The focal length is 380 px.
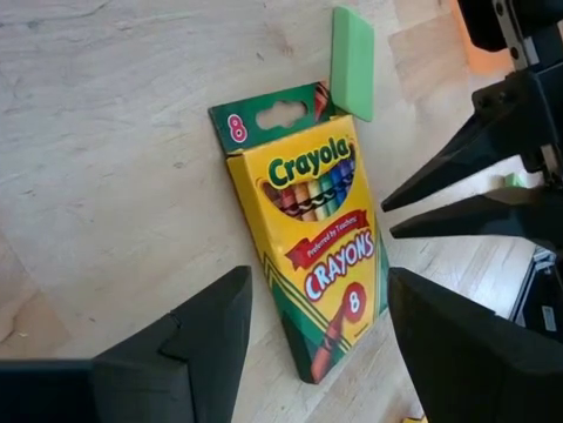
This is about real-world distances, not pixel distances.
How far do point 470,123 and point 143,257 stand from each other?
0.156 meters

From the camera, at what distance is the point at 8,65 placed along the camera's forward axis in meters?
0.095

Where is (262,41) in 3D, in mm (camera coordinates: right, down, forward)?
(-8, -69, 154)

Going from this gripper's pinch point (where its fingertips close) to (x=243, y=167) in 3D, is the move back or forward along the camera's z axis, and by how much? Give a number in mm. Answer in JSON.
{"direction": "forward", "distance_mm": 25}

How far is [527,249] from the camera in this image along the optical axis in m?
0.405

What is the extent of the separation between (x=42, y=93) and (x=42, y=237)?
0.038 metres

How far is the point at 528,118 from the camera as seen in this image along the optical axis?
15.1cm

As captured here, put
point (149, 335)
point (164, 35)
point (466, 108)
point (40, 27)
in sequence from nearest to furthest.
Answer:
point (149, 335) → point (40, 27) → point (164, 35) → point (466, 108)

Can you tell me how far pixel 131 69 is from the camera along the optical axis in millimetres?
117

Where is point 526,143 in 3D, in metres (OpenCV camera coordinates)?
(0.101, -0.028, 0.155)

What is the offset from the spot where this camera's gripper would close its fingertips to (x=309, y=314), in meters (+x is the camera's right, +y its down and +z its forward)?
(0.000, 0.021, 0.041)

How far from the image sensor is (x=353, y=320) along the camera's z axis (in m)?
0.169

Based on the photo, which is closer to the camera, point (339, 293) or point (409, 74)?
point (339, 293)

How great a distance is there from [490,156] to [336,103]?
0.072m

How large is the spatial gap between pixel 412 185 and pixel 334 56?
0.236 feet

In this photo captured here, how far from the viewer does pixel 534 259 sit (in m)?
0.421

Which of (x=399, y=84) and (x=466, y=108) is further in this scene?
(x=466, y=108)

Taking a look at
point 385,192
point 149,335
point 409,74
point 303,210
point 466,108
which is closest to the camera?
point 149,335

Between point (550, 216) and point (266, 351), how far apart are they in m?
0.132

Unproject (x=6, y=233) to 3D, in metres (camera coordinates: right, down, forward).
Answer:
(-0.068, 0.005, 0.093)

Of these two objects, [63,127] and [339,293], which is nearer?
[63,127]

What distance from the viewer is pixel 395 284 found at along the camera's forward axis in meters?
0.100

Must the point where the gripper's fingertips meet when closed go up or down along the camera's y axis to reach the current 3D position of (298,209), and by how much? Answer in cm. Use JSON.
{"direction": "up", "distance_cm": 2.1}

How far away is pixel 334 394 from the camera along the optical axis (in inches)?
7.15

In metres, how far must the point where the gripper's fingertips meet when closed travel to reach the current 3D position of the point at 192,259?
0.046

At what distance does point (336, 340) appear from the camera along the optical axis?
0.526ft
